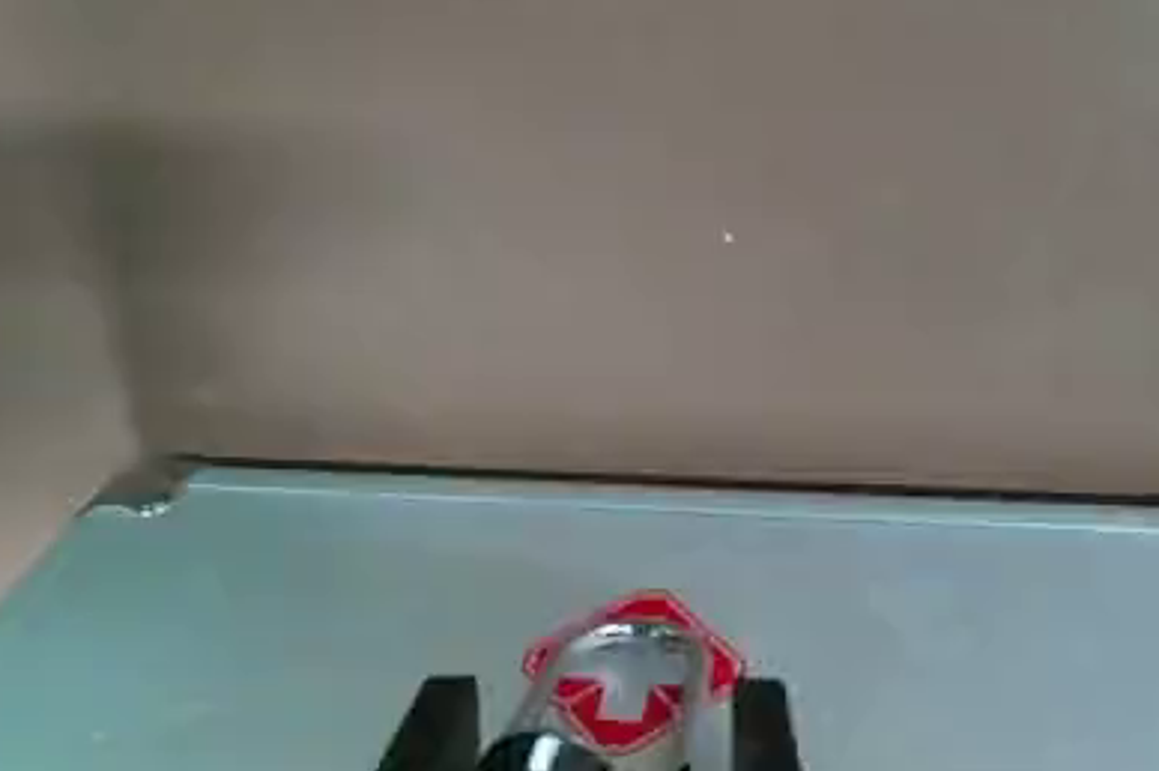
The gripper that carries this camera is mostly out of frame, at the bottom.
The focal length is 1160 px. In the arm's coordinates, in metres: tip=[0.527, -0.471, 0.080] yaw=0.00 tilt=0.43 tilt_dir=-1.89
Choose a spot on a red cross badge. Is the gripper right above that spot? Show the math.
Red cross badge: at (631, 664)
Spot straight below the gripper: (616, 717)
Offset right in the image ≈ 0.000 m
Offset up in the image ≈ 0.001 m
Image right, in the arm's axes = (cos(yaw), sin(yaw)) = (cos(0.00), sin(0.00)) = (1.000, 0.000)
Image up, in the arm's axes = (-sin(yaw), cos(yaw)) = (0.000, 1.000)
Move = offset right × image right + offset up × image up = 0.000 × (1.000, 0.000) + 0.001 × (0.000, 1.000) = (0.000, 0.001) m
New position = tip + move = (0.527, -0.471) + (0.000, 0.001) = (0.527, -0.470) m
Distance to move = √(0.000² + 0.001²) = 0.001 m
Lined up (within 0.02 m)? 0.001 < 0.02, so yes
